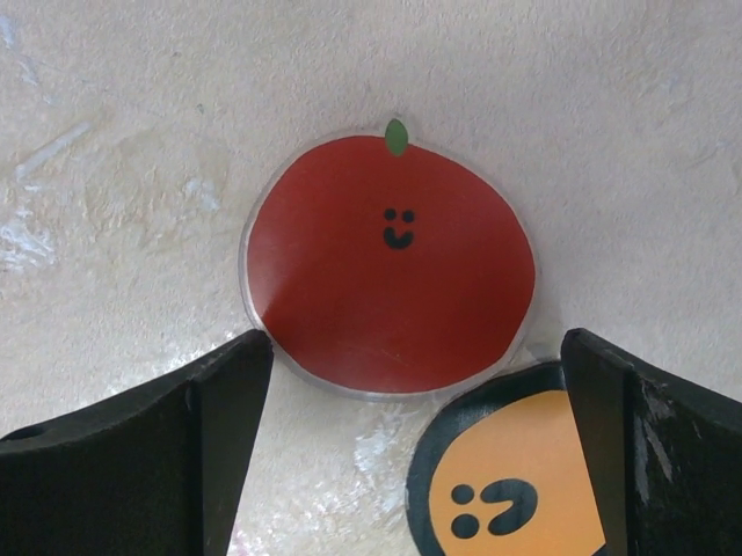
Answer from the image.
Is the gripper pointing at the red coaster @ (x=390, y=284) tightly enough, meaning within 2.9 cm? yes
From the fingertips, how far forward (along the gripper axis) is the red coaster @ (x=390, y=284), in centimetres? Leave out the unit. 1.0
